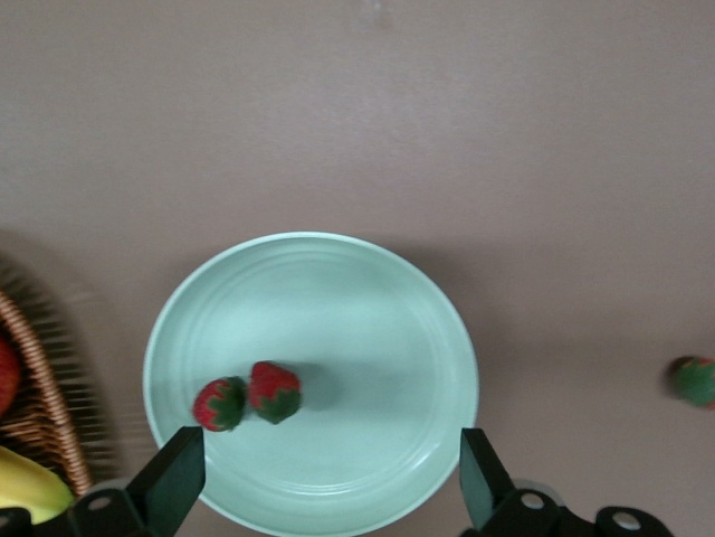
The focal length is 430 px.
What's the straight distance from the spot at pixel column 229, row 21 over to the pale green plate at column 358, row 326 (m)? Round it.
0.19 m
How much is the distance from the spot at pixel column 239, row 96 to the spot at pixel column 611, row 177 (m)? Round it.
0.22 m
What's the depth to the spot at pixel column 406, row 200 (m)? Round it.
0.26 m
depth from camera for the pale green plate at column 358, row 326
In m, please. Round it.
0.27 m
How far does the spot at pixel column 446, row 245 lie from the point of view of this shot (m)? Round it.
0.26 m
What's the camera's distance to the spot at pixel column 239, row 96 (m)? Round it.
0.25 m
Depth reading at the spot at pixel column 229, row 21 (m)? Round it.
0.24 m
For the log: distance between the spot at pixel column 406, row 200 and the spot at pixel column 689, row 270 (m)? Round it.
0.18 m
